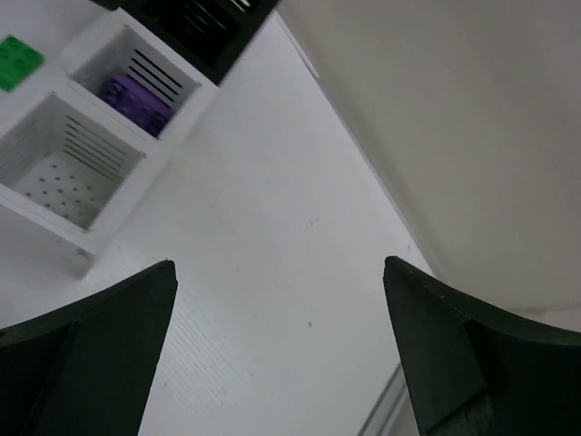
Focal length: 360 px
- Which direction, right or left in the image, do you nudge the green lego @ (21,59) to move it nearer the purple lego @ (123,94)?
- Right
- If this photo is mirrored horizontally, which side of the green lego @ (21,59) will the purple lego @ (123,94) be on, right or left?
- Left
